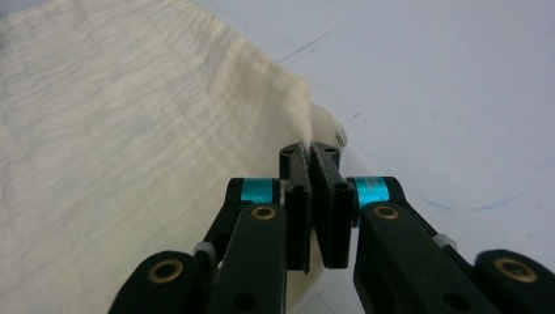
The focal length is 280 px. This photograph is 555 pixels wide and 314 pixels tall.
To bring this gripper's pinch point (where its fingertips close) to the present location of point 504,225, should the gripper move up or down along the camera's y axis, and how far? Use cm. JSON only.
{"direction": "down", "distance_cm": 2.0}

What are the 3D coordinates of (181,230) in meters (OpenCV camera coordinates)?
(-0.043, 0.033, 0.128)

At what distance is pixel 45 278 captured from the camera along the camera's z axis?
12.3 cm

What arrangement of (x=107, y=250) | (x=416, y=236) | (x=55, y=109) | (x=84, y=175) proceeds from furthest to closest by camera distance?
(x=55, y=109) > (x=84, y=175) > (x=107, y=250) > (x=416, y=236)

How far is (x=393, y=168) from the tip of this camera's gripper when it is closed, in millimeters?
51

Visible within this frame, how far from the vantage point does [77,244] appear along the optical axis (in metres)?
0.129

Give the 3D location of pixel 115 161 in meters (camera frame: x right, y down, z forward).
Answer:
(-0.085, 0.002, 0.149)

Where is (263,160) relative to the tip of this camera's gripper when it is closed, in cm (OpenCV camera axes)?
(-1.5, -0.7, 1.3)

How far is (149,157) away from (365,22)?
6.16 inches

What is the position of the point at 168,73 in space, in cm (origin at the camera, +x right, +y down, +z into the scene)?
(-6.8, -5.3, 17.8)

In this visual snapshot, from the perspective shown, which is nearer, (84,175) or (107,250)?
(107,250)

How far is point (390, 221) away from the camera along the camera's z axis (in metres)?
0.065

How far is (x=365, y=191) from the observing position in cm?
7.8

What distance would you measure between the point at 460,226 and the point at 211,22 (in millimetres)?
192

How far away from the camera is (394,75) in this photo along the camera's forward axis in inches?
6.31

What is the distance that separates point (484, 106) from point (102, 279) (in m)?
0.199

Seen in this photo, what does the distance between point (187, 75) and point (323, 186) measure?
130mm

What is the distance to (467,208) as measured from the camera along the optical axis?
0.121 meters

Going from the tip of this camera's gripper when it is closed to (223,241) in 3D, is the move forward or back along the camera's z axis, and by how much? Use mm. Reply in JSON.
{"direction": "back", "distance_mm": 41}

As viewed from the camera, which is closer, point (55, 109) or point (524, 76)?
point (524, 76)

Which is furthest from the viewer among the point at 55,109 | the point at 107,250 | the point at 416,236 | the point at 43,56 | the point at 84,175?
the point at 43,56

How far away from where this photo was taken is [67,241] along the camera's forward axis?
5.11 inches

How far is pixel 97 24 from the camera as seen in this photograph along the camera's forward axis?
0.696ft

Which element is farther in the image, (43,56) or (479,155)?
(43,56)

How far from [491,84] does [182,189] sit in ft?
0.560

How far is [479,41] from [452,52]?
0.020m

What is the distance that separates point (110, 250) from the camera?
126 mm
